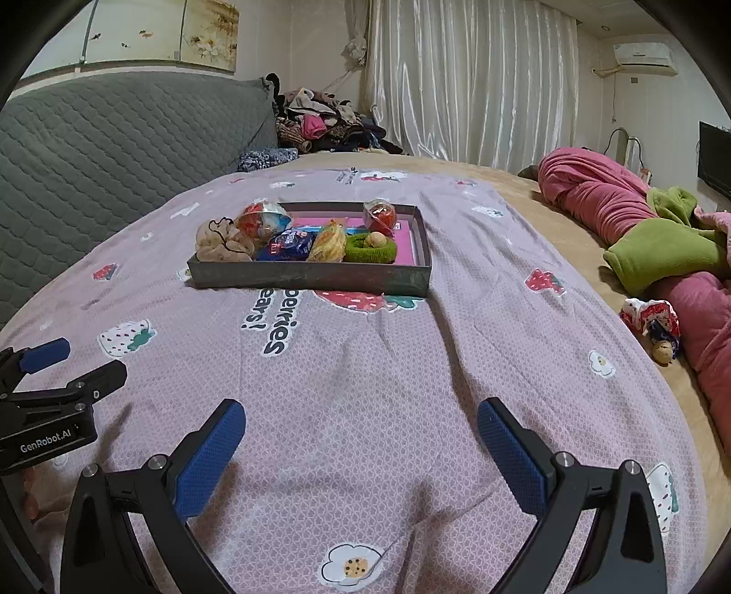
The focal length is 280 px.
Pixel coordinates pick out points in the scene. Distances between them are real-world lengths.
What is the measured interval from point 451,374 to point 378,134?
2288 millimetres

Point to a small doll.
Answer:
(654,320)

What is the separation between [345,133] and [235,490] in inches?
80.50

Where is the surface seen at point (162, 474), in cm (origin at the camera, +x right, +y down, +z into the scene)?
(-5.7, 4.4, 5.5)

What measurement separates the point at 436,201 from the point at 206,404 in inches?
22.15

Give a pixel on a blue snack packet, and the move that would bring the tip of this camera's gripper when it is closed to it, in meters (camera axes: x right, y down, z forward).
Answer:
(288, 245), offset (-0.096, -0.131, 0.211)

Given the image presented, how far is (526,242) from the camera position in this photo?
17.09 inches

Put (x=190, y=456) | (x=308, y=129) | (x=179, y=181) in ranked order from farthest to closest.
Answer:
(x=308, y=129) > (x=179, y=181) > (x=190, y=456)

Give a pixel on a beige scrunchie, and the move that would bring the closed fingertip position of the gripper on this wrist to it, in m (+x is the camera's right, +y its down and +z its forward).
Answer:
(224, 242), offset (-0.181, -0.136, 0.194)

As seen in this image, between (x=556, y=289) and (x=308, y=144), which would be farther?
(x=308, y=144)

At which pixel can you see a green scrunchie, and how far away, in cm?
(370, 249), 33.0 cm

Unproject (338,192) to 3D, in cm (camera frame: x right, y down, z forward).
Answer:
(-5.8, -29.7, 60.6)

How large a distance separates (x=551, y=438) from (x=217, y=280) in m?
0.377

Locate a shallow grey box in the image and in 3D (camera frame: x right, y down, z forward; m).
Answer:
(311,277), at (-0.057, -0.047, 0.305)

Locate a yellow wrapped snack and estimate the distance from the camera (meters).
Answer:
(327, 242), 0.320 meters

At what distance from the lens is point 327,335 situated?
0.241m

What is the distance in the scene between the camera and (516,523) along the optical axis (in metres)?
0.109

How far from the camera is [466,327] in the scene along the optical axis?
9.68 inches

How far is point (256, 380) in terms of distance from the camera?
196 millimetres

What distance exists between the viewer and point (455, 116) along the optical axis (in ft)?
6.403

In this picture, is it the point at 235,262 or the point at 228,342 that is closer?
the point at 228,342

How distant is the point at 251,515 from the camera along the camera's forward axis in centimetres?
11.3

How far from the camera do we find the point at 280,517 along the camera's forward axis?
0.378 ft
